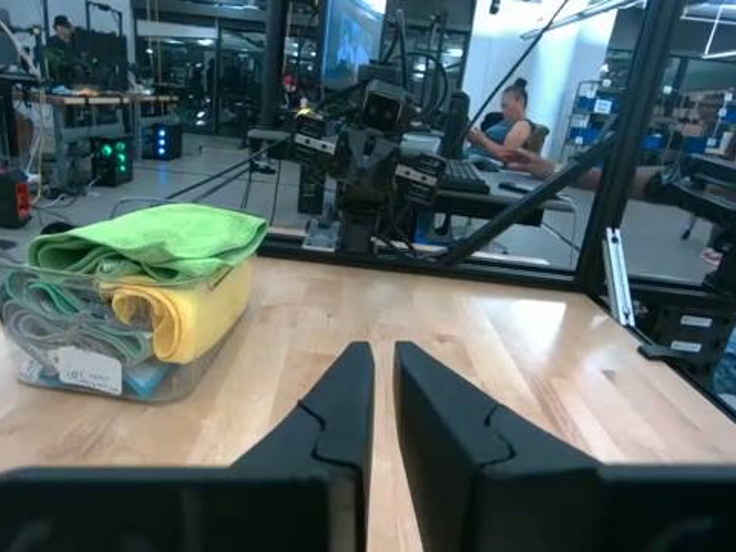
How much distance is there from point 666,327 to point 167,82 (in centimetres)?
450.8

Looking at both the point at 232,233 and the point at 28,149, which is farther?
the point at 28,149

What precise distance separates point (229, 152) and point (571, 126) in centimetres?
289.2

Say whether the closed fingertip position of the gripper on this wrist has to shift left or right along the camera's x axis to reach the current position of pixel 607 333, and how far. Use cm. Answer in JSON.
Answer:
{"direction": "right", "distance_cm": 30.0}

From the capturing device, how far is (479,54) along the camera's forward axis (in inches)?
158.31

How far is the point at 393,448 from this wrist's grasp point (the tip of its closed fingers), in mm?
287

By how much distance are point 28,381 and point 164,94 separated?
4510mm

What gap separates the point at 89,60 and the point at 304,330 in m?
4.098

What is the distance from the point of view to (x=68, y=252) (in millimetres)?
362

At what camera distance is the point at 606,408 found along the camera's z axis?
1.551 ft

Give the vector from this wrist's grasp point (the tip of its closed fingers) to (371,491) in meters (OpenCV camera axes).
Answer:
(-0.001, 0.123, 0.219)

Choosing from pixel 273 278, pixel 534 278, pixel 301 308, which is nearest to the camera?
pixel 301 308

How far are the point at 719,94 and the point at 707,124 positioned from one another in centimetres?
23.0

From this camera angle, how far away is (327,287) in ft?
2.204

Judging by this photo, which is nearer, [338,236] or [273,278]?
[273,278]

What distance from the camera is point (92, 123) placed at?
3.772 m

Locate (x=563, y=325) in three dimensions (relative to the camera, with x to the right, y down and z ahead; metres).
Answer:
(0.251, 0.064, 0.654)

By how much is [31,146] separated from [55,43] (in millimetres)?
765

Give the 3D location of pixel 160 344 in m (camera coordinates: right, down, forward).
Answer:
(-0.158, 0.052, 0.368)

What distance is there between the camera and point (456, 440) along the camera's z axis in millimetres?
66

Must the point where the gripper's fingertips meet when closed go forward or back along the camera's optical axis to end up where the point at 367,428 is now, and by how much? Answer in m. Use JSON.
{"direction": "back", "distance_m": 0.041}

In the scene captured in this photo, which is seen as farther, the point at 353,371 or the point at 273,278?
the point at 273,278

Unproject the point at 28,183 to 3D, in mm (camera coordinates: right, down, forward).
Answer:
(-2288, -626, 3190)

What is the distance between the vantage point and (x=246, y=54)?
4274 millimetres

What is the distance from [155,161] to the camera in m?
4.264

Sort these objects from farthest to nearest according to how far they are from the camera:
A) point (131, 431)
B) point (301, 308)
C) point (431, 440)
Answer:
point (301, 308)
point (131, 431)
point (431, 440)

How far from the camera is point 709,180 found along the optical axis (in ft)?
2.860
